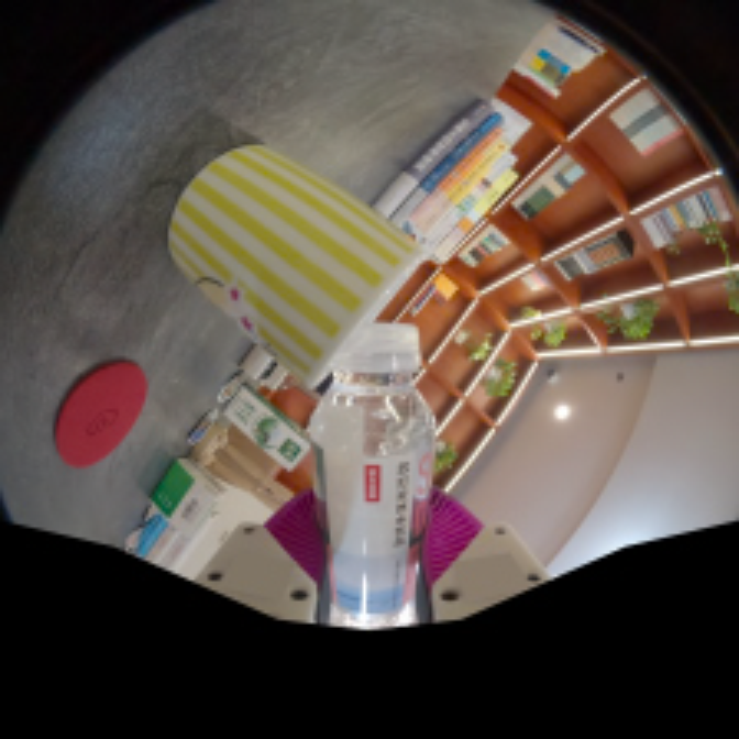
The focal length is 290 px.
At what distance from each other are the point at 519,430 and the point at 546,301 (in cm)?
115.7

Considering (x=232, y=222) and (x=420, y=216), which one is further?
(x=420, y=216)

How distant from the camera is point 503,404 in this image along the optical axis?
2535mm

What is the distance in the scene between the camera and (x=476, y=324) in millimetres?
2592

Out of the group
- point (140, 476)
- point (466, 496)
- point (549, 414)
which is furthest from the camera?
point (466, 496)

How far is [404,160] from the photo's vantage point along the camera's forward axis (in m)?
0.253

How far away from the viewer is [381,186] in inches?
10.72

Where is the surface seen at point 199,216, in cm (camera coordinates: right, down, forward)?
(-6.5, -5.8, 8.3)

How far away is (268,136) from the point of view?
0.309 ft

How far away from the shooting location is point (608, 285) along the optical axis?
1360mm

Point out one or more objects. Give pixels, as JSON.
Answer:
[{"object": "clear plastic water bottle", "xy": [374, 463]}, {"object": "red round disc", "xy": [97, 414]}, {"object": "grey worktop", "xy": [117, 199]}]

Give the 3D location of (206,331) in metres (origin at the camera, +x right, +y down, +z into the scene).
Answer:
(-0.125, -0.027, 0.191)

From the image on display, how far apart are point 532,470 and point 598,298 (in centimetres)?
134.0

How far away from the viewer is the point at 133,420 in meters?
0.145

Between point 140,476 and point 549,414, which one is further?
point 549,414

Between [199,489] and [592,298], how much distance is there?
212.9 centimetres

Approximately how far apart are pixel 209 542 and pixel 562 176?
7.277ft

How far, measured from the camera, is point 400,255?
8.9cm
